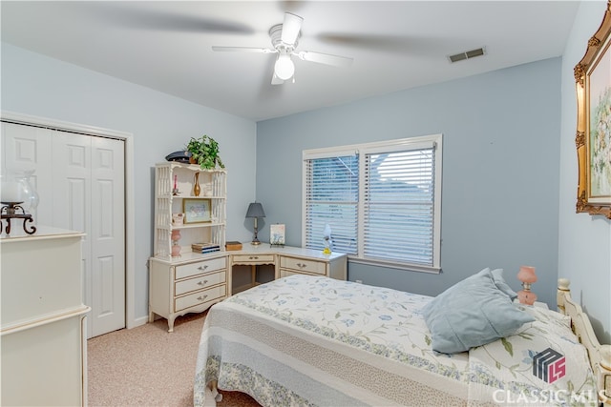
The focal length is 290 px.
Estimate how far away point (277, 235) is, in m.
4.02
